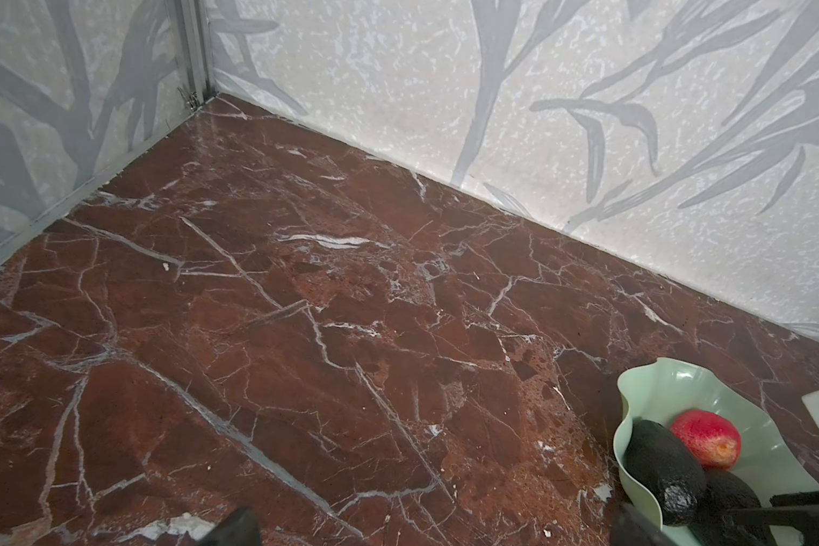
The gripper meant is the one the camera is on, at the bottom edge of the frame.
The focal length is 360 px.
To grab the avocado at pixel (662, 464), do I steer left or right? Answer in JSON. Answer: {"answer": "right"}
Test item: indicate whether the bowl at pixel (662, 388) is located left or right of the gripper. Answer in JSON. Answer: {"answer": "right"}
Robot, how far forward along the tool axis is the bowl at pixel (662, 388) from your fingertips? I need it in centimeters. Round it. Answer in JSON. Answer: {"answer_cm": 25}
